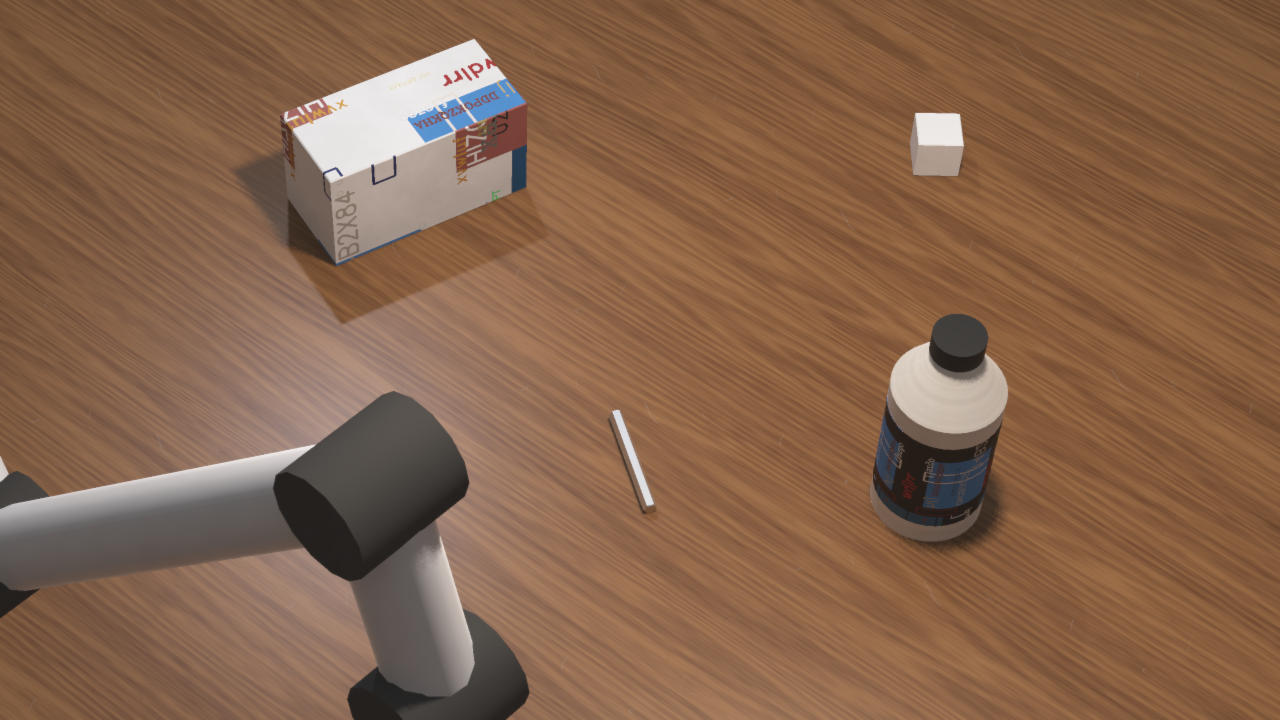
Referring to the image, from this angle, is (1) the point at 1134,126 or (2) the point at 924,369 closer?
(2) the point at 924,369

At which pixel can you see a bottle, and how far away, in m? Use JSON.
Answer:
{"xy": [939, 433], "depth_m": 1.384}

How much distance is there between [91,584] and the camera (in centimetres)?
141.7

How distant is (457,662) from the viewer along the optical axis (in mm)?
1124

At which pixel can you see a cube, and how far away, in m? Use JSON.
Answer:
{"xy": [936, 144], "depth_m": 1.620}

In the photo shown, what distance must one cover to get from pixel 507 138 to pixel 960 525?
0.368m

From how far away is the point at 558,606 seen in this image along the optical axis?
142.1 centimetres

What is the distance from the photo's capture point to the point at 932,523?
144.6 centimetres

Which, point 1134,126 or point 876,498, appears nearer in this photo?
point 876,498

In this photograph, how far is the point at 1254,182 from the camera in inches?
64.95

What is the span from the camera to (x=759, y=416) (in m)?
1.512

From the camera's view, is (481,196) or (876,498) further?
(481,196)

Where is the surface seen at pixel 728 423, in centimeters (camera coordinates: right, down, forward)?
(5.2, 3.7, 150.7)

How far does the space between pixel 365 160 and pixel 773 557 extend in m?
0.339

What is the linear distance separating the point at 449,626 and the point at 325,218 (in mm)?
495

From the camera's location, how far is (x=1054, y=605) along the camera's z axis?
1435 millimetres

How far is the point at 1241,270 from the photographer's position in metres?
1.601

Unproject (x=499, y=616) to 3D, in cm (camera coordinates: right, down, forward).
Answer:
(-7.7, 14.1, 141.5)

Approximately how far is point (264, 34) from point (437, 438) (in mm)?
699
